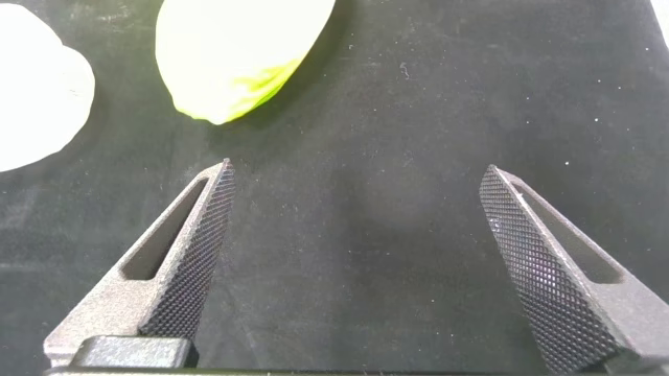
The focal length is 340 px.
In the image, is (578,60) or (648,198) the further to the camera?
(578,60)

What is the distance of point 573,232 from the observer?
0.10 meters

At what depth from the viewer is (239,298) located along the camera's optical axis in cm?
18.5

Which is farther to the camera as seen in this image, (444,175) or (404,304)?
(444,175)

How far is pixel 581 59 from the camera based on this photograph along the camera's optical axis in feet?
0.79

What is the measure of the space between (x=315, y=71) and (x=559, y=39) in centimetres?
18.1

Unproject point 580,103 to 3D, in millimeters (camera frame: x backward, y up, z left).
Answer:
(-227, 59, -168)

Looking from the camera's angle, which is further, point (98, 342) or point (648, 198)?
point (648, 198)

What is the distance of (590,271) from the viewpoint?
0.09 m

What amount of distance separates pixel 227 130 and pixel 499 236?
17.4cm

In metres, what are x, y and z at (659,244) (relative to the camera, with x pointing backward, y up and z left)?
(-0.194, -0.031, -0.189)

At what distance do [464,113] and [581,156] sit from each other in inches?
3.04

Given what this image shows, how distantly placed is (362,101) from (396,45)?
5.6 cm

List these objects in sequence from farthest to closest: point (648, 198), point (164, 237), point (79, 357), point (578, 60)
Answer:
point (578, 60)
point (648, 198)
point (164, 237)
point (79, 357)

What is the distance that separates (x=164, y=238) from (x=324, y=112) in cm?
15.5

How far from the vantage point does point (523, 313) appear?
181 mm

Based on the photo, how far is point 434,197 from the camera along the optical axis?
0.20 meters

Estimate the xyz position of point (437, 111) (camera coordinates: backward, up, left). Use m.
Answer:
(-0.227, 0.054, -0.071)

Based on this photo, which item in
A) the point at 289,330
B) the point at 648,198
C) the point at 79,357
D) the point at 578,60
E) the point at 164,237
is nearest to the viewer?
the point at 79,357

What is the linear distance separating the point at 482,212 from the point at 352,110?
10.4 cm

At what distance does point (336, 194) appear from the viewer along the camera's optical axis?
0.21 metres

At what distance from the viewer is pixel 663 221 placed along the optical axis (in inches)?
7.84

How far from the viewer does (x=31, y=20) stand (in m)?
0.22
